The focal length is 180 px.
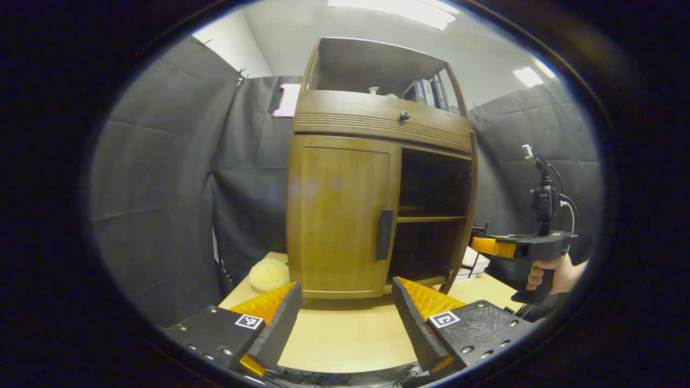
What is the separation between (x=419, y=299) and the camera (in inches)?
3.47

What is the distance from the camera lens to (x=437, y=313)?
0.07 metres

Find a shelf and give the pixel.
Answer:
(431, 219)

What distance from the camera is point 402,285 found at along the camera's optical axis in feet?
0.36

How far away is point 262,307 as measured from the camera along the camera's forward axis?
80 millimetres

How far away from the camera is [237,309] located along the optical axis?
2.76 inches

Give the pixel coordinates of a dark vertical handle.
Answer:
(385, 234)

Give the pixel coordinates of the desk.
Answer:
[345, 334]

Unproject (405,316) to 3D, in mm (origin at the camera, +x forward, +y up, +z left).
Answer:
(81, -87, -39)

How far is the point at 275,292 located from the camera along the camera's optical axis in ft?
0.34

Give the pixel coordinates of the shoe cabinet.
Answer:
[377,161]

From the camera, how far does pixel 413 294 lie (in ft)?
0.32

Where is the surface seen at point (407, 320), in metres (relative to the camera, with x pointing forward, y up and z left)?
(0.075, -0.088, -0.039)

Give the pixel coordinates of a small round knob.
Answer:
(404, 115)

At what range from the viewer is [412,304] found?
0.274 feet
